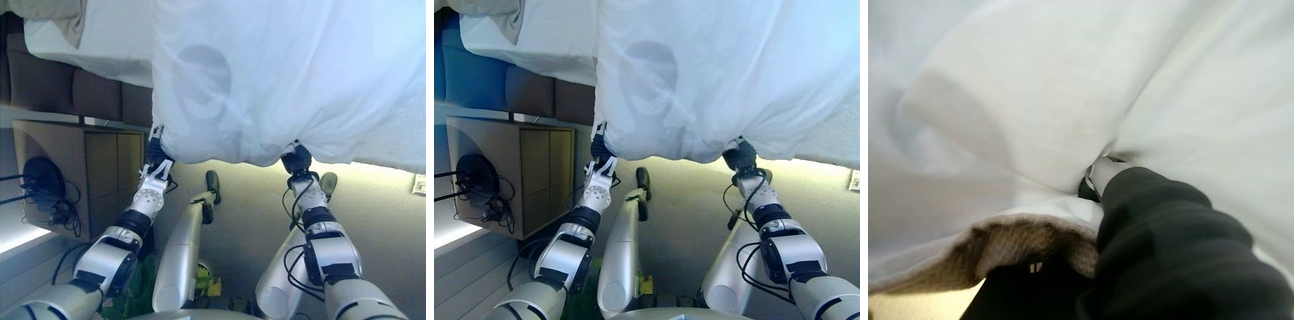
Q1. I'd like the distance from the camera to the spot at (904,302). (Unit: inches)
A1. 14.8 in.

